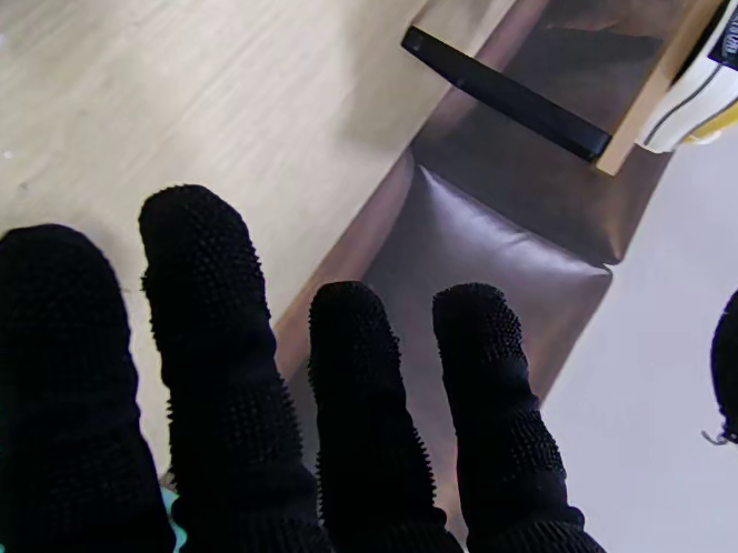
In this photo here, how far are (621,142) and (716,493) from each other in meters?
0.280

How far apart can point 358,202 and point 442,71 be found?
157 mm

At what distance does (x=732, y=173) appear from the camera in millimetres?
528

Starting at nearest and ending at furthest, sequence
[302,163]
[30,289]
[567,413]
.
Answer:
[30,289] < [302,163] < [567,413]

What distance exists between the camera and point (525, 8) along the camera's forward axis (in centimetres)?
61.4

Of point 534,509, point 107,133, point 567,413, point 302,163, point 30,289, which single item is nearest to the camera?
point 30,289

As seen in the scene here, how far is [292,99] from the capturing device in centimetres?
33.1

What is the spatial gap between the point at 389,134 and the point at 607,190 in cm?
19.9

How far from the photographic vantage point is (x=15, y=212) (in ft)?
0.642

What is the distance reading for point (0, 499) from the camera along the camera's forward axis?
0.239ft

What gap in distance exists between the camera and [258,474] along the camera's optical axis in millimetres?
75

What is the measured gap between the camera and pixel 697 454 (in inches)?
18.17

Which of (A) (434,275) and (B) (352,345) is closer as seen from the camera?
(B) (352,345)

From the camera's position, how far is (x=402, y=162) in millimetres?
565

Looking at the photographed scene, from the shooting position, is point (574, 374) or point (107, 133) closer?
point (107, 133)

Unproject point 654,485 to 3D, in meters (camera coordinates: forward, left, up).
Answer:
(0.462, -0.223, -0.164)

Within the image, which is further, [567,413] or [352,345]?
[567,413]

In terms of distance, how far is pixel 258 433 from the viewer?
7.7cm

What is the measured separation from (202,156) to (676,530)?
1.421 ft

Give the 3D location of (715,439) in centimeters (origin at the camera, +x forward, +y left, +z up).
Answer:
(46.2, -27.1, -12.7)

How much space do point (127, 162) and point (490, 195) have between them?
1.226 ft

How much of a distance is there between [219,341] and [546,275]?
0.478m

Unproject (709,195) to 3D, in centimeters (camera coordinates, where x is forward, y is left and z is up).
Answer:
(52.2, -29.6, 7.0)
